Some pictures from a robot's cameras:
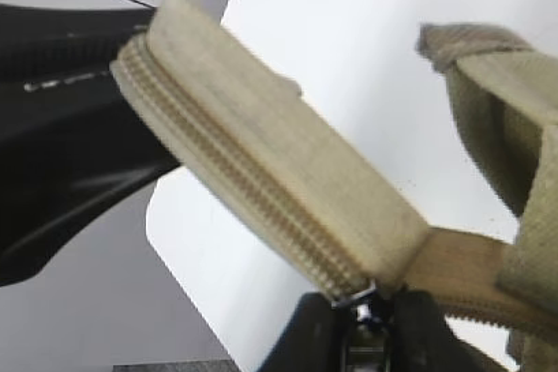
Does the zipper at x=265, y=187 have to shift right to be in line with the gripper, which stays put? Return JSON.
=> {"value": true}
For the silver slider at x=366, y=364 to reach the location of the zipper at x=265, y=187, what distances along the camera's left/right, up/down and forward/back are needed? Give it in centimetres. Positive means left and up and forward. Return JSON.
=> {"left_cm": 2, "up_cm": 3, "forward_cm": 1}
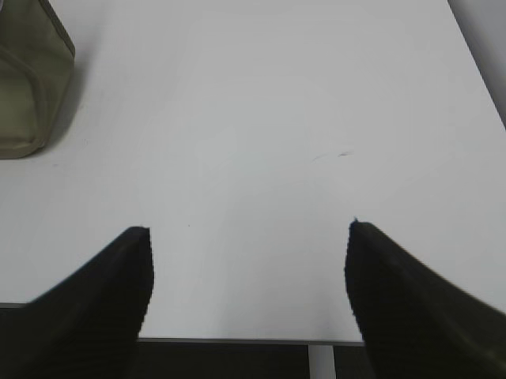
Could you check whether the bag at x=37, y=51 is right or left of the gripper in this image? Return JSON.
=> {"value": "left"}
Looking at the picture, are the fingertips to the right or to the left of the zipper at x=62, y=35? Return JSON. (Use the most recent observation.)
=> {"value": "right"}
